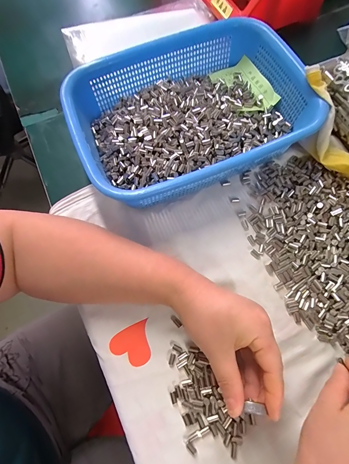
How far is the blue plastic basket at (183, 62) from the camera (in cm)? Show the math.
Endpoints: (77, 152), (304, 67)
Real span ≈ 31.4 cm
Span in pixels = sqrt((304 - 77)^2 + (152 - 67)^2) = 242 px
Focal length ≈ 250 px
Depth = focal length * real span / span in pixels = 250 * 31.4 / 242 = 32.4 cm
